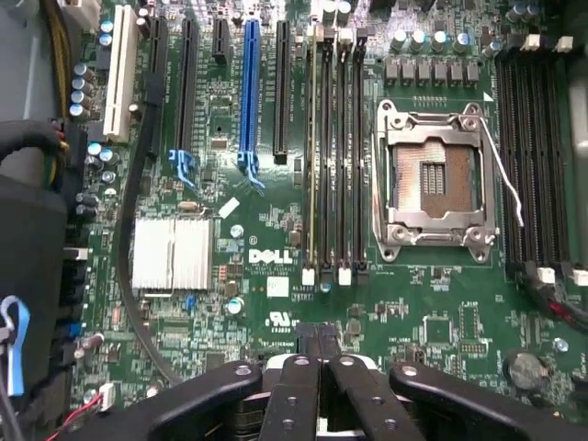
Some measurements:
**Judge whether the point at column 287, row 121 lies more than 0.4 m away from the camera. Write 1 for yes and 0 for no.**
0

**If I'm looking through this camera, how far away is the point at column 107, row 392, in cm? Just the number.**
20.6

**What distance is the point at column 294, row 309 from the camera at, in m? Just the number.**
0.216

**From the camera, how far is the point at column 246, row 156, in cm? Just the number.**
21.6

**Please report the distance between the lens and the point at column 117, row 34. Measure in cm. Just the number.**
22.3

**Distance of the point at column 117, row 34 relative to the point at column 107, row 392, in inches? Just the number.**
8.5

